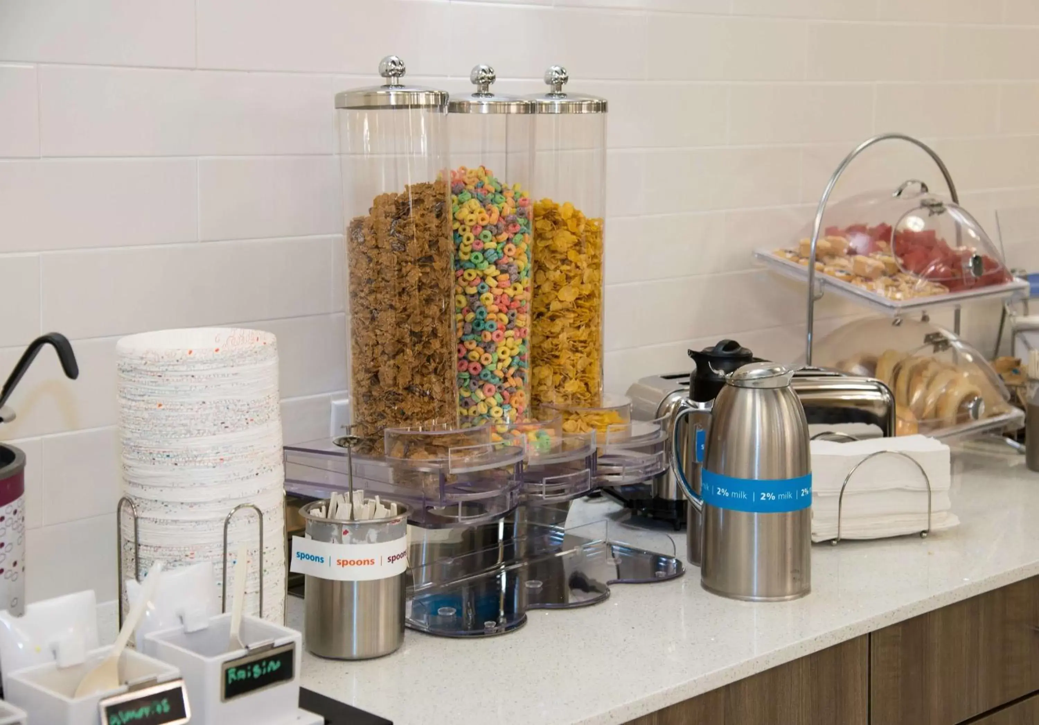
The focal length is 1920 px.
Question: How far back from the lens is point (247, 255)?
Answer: About 245.6 centimeters

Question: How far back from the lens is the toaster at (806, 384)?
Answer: About 269.0 centimeters

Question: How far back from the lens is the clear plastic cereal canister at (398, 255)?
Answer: About 231.1 centimeters

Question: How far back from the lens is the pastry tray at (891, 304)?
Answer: About 280.5 centimeters

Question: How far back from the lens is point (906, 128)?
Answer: About 324.8 centimeters

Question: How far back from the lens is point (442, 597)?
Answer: About 233.8 centimeters

